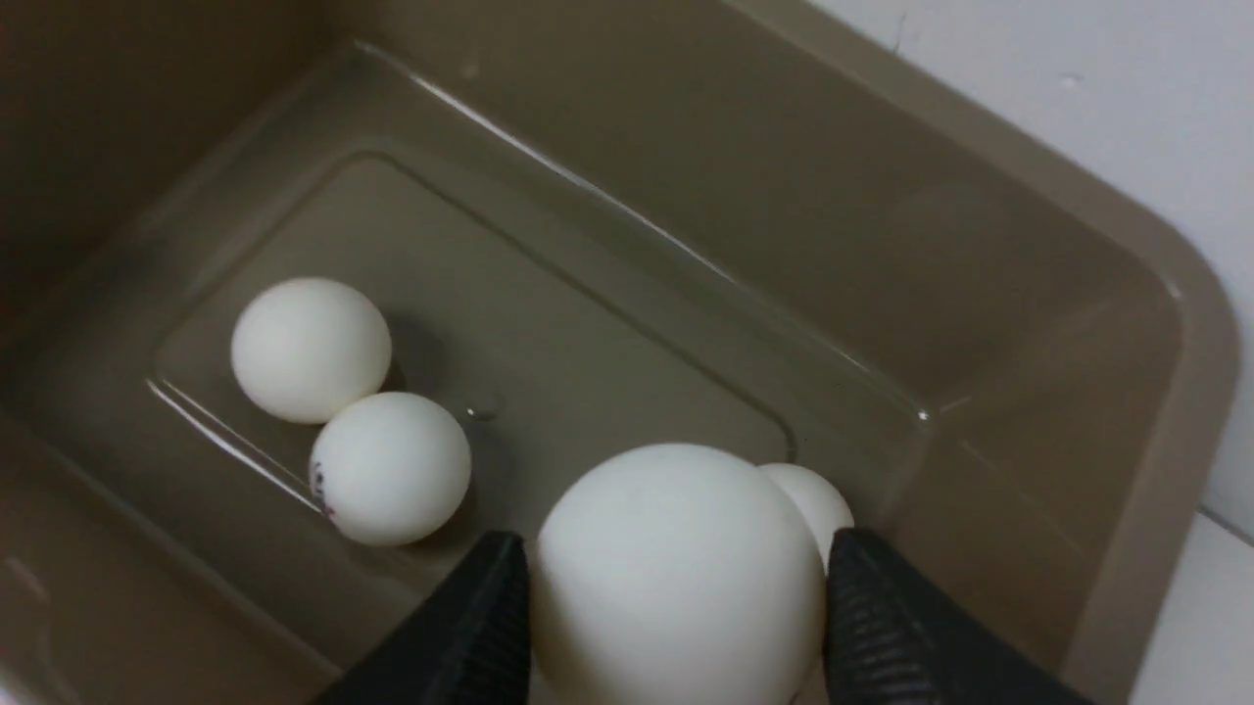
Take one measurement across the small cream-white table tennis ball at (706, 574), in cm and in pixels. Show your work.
True size ≈ 3.6 cm
Edge pixels: (533, 574), (825, 574)
Apparent size = 825 - 533 = 292 px
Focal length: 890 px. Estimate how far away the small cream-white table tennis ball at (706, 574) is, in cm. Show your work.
Depth = focal length · true size / apparent size = 890 · 3.6 / 292 = 11.0 cm
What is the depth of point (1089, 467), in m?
0.214
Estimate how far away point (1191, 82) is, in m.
0.196
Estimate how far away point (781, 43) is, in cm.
22.6
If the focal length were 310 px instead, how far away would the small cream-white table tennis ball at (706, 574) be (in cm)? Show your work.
Depth = focal length · true size / apparent size = 310 · 3.6 / 292 = 3.8 cm
